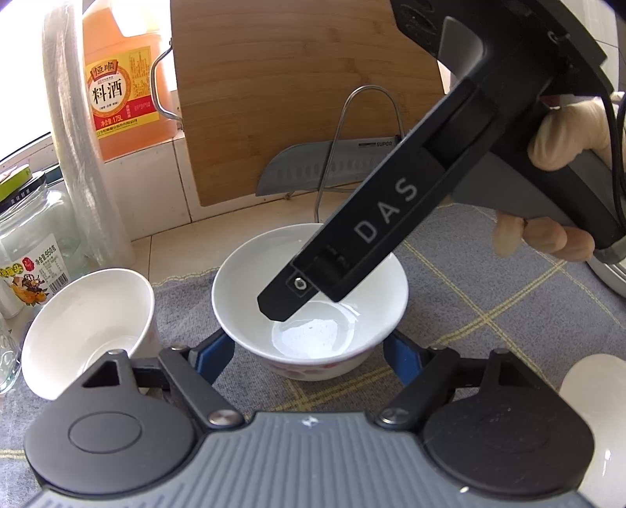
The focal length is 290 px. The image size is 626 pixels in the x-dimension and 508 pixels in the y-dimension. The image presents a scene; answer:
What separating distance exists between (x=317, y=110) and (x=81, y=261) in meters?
0.30

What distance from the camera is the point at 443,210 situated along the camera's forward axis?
0.34m

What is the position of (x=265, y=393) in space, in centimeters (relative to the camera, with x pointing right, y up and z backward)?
(-2.7, -8.2, -16.4)

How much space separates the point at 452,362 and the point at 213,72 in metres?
0.29

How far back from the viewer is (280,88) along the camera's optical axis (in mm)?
254

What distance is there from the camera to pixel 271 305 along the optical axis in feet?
0.40

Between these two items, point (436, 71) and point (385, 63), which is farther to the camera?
point (436, 71)

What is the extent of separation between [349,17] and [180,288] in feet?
1.18

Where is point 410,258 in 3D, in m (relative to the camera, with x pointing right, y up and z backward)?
(0.096, 0.001, -0.266)

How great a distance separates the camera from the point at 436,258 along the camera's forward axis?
0.27 metres

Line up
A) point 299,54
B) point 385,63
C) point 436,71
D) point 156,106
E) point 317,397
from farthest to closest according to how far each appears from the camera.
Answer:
point 436,71 > point 385,63 > point 299,54 > point 156,106 > point 317,397

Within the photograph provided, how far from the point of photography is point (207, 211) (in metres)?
0.35

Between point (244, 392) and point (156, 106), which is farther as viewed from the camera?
point (156, 106)

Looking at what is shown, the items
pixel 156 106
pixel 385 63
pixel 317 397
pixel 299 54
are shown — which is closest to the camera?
pixel 317 397

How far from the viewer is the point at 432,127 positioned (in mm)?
66

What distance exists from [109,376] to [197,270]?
200 millimetres

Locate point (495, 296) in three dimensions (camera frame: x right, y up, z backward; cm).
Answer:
(16.4, -3.2, -21.9)

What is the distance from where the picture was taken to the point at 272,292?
121 millimetres

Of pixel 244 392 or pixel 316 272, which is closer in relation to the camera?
pixel 316 272

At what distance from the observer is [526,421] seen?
4.6 cm

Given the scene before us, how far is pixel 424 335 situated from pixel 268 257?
12.3cm

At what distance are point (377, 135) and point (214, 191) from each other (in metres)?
0.19

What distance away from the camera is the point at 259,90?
9.71 inches
